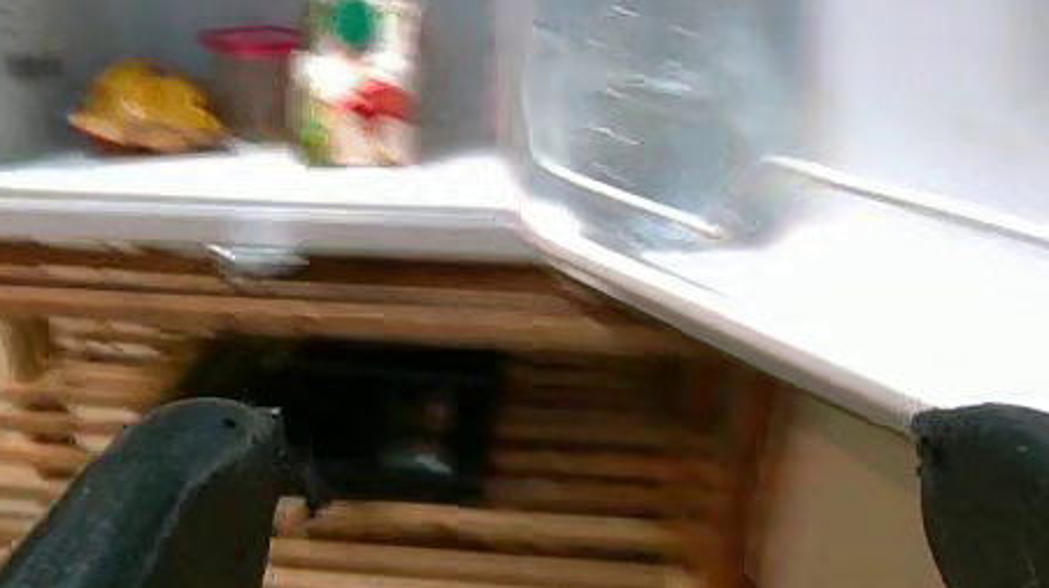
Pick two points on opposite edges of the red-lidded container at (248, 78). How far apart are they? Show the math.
Real span ≈ 7.5 cm
Edges: (248, 26), (248, 138)
Span in pixels = 138 − 26 = 112 px
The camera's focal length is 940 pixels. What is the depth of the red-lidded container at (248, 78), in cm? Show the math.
Depth = focal length × real span ÷ span in pixels = 940 × 7.5 ÷ 112 = 62.9 cm
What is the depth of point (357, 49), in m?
0.56
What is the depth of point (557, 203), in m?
0.37
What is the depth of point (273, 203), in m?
0.54
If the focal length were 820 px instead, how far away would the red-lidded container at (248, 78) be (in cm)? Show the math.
Depth = focal length × real span ÷ span in pixels = 820 × 7.5 ÷ 112 = 54.9 cm
